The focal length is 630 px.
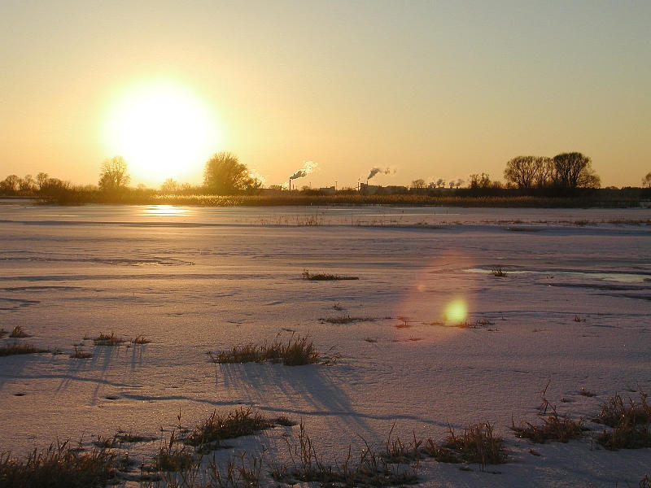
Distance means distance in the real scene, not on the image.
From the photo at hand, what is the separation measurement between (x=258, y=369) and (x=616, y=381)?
10.8 ft

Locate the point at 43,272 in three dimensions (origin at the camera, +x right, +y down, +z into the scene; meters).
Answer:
(-6.02, 0.60, 13.42)

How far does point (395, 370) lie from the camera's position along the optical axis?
6008 millimetres

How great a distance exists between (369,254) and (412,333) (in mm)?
11487

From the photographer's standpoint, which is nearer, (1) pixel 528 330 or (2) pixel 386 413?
(2) pixel 386 413

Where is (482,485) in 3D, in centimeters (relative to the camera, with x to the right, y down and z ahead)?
(92, 141, 366)

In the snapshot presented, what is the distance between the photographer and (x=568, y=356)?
657 centimetres

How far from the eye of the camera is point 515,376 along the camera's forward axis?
19.1 feet

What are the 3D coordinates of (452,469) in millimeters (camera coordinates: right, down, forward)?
(783, 1388, 3865)

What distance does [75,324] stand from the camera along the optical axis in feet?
26.0

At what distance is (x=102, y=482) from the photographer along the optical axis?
3.60m

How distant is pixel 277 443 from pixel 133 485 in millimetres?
992

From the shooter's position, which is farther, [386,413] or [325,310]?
[325,310]

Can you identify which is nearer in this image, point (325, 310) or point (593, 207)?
point (325, 310)

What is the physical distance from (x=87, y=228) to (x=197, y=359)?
2470cm

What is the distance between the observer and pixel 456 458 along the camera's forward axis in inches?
157

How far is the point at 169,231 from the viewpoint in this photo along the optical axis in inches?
1118

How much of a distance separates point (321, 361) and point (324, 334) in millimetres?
1288

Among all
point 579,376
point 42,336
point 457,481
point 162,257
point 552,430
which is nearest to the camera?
point 457,481

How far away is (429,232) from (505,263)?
38.5 ft

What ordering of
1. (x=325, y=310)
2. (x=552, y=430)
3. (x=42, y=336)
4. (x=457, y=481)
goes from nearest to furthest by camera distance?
(x=457, y=481), (x=552, y=430), (x=42, y=336), (x=325, y=310)

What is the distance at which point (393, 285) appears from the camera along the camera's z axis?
12156mm

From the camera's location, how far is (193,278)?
12.7m
